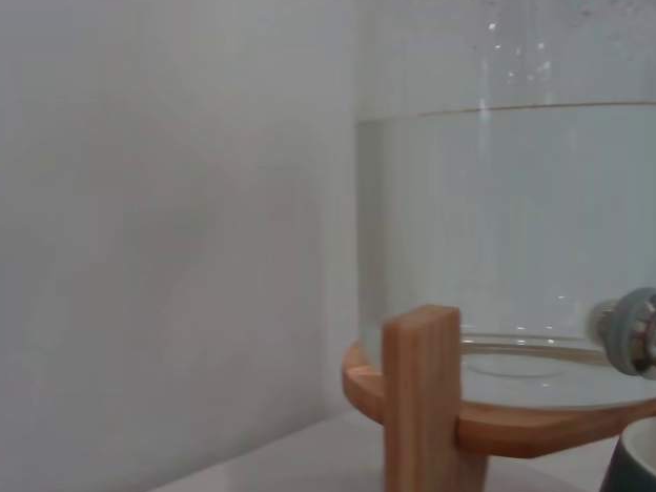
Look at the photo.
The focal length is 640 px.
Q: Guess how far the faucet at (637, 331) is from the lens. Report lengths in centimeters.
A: 23.1 centimeters, roughly.
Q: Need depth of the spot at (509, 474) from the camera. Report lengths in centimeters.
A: Roughly 41.6 centimeters.
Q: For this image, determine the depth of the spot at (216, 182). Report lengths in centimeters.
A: I'd say 41.1 centimeters.
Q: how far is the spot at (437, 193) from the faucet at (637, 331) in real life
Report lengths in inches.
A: 3.4 inches or so.
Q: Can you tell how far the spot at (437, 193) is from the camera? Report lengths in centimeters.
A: The spot at (437, 193) sits about 24.9 centimeters away.
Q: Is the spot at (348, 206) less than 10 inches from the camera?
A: no
